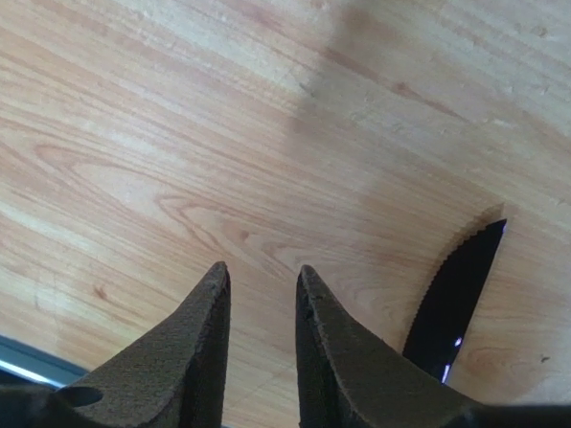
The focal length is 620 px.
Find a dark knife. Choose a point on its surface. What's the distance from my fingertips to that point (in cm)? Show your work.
Where the fingertips would meet: pixel (262, 280), depth: about 14.9 cm
Dark knife: pixel (450, 301), depth: about 21.1 cm
Ahead = object depth - fingertip depth = 21.1 - 14.9 = 6.2 cm
Right of the fingertips: about 6.4 cm
Down from the fingertips: about 1.5 cm
Straight-line distance = sqrt(ahead^2 + right^2 + down^2) = sqrt(6.2^2 + 6.4^2 + 1.5^2) = 9.0 cm
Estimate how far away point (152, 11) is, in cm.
15.3
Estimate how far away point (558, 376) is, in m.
0.233
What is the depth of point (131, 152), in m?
0.194
